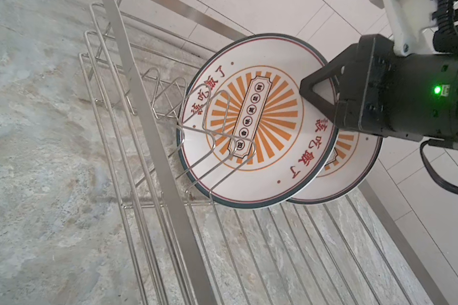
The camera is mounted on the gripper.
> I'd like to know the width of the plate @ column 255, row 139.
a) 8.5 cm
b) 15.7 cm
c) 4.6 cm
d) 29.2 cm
b
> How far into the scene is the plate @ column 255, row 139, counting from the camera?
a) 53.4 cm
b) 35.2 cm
b
